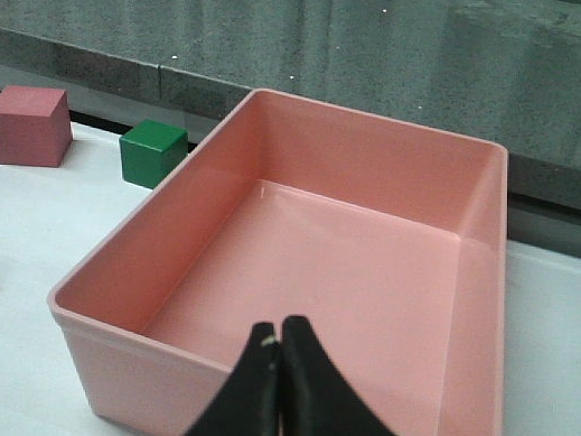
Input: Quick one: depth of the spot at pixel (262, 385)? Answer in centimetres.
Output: roughly 8.6 centimetres
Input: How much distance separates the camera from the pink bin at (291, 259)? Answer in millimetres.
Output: roughly 488 millimetres
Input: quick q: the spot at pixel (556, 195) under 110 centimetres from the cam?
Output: yep
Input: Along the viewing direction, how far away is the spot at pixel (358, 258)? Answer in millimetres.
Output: roughly 501 millimetres
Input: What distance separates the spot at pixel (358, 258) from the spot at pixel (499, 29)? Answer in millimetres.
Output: roughly 486 millimetres
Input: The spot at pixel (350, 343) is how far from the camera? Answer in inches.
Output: roughly 16.6 inches
